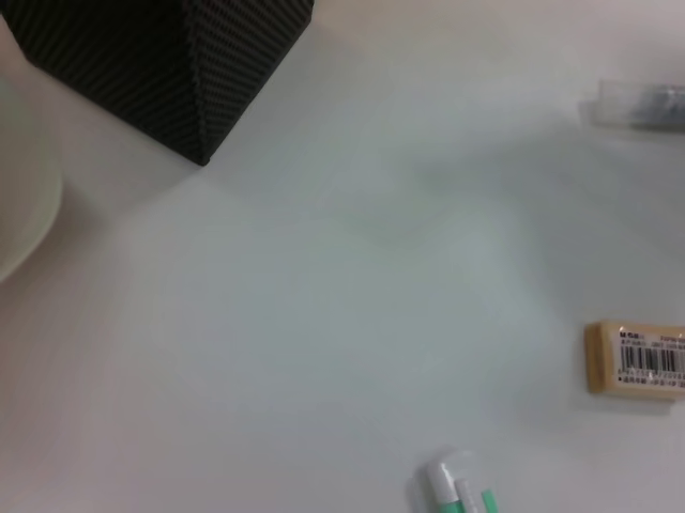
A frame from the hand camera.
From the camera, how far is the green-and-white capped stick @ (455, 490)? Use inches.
Somewhere near 7.4 inches.
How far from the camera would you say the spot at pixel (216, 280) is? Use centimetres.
It's about 20.4 centimetres away.
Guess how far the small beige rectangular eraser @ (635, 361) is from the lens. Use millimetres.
Maybe 201 millimetres.
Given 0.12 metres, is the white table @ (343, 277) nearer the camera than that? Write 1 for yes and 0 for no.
0
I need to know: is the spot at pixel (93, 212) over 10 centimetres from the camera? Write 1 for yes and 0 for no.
1
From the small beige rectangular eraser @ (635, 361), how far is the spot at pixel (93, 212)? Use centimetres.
I'd say 17.3 centimetres.
